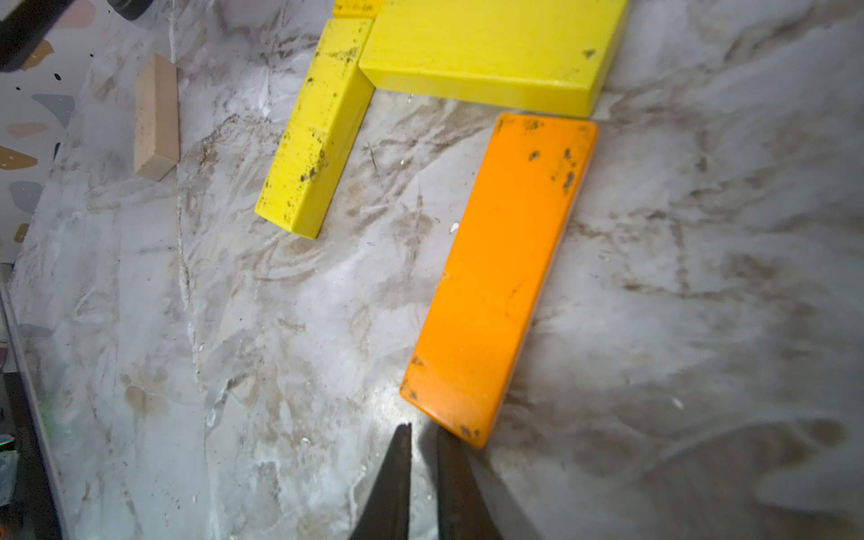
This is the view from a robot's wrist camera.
How big is the orange block near column 500, row 280 along its longest side?
(A) 4.0 centimetres
(B) 8.6 centimetres
B
Hey, which is nearer the camera, the yellow column near column 314, row 136 or the yellow bar near column 490, row 51?
(A) the yellow bar
(B) the yellow column
A
Please, the length of the pale block near column 157, row 117?
(A) 9.4 centimetres
(B) 15.7 centimetres
A
